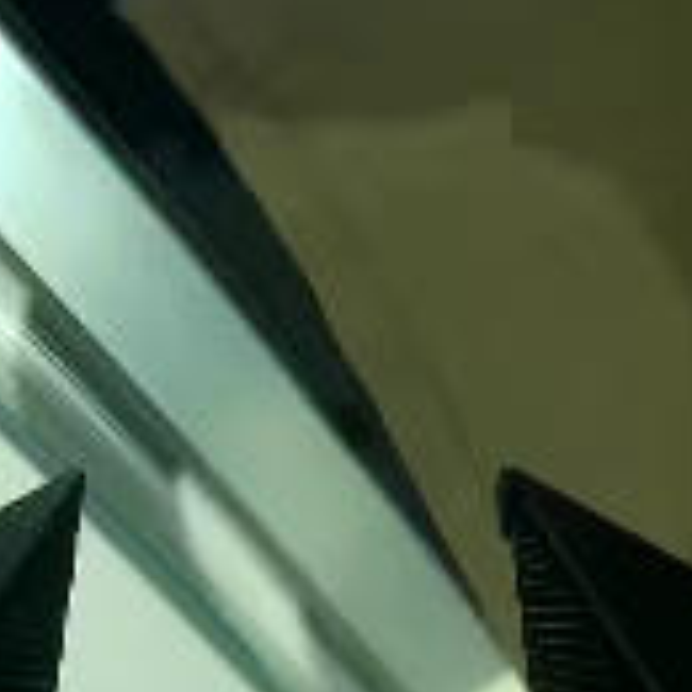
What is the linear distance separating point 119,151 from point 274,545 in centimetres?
9.3

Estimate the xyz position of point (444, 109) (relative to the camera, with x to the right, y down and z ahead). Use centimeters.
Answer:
(1.8, -4.4, 23.7)

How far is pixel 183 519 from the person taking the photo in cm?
26.3

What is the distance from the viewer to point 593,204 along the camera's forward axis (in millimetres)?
252

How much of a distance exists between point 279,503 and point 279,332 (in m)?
0.039

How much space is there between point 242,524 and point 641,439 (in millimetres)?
87

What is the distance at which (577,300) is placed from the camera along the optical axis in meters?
0.261

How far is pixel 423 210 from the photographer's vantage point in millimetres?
245

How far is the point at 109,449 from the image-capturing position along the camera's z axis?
0.826ft

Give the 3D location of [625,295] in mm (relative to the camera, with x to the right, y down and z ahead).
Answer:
(56, -10, 262)

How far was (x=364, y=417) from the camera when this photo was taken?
0.862 ft

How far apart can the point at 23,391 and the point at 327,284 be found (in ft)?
0.202

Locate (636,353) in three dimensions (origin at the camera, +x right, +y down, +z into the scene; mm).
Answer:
(60, 2, 269)

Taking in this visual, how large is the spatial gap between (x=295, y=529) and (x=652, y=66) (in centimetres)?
11.7

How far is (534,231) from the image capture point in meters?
0.252

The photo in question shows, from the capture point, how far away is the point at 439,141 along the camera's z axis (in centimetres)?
23.9

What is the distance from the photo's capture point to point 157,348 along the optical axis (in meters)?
0.245
